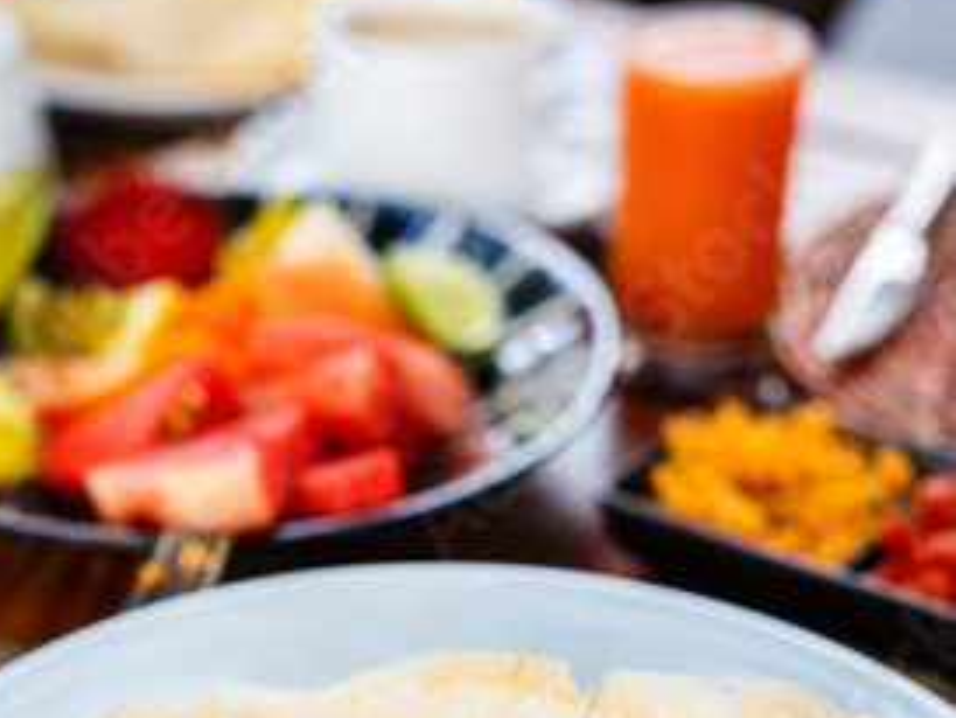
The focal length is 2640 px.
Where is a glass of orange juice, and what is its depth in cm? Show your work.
Pixel: (705, 166)
Edge pixels: (684, 330), (726, 5)
Apparent size = sqrt((726 - 684)^2 + (330 - 5)^2) = 328 px
True size: about 10.8 cm
Depth = focal length * true size / apparent size = 2640 * 10.8 / 328 = 86.9 cm
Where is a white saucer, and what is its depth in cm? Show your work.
Pixel: (544, 204)
Edge pixels: (232, 148), (614, 169)
Apparent size = sqrt((614 - 232)^2 + (169 - 148)^2) = 383 px
True size: about 14.1 cm
Depth = focal length * true size / apparent size = 2640 * 14.1 / 383 = 97.2 cm
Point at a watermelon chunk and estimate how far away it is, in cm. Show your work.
Pixel: (197, 485)
Edge pixels: (89, 492), (288, 478)
Apparent size = sqrt((288 - 89)^2 + (492 - 478)^2) = 199 px
True size: about 5.6 cm
Depth = focal length * true size / apparent size = 2640 * 5.6 / 199 = 74.3 cm
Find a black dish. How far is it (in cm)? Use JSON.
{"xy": [463, 467], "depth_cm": 78.0}
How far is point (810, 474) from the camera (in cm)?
75.2
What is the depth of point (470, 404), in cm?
80.7
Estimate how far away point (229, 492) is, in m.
0.736
